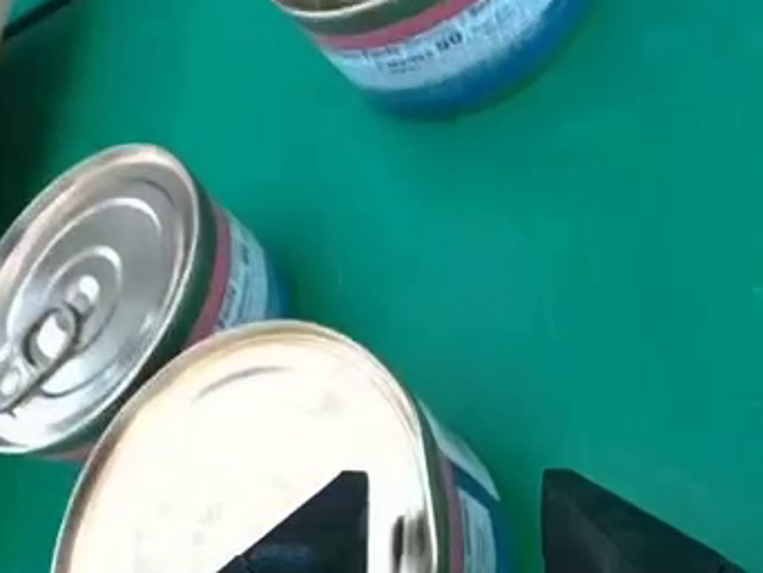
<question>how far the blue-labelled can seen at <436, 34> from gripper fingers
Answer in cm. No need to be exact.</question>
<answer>About 12 cm.</answer>
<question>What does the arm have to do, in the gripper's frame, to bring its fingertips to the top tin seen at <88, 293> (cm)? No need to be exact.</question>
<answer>9 cm to the left, 1 cm up and 8 cm forward in the gripper frame.</answer>
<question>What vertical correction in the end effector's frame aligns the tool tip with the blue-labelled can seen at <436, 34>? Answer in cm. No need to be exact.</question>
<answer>The gripper's vertical error to the blue-labelled can seen at <436, 34>, expressed in its own frame, is 7 cm up.</answer>
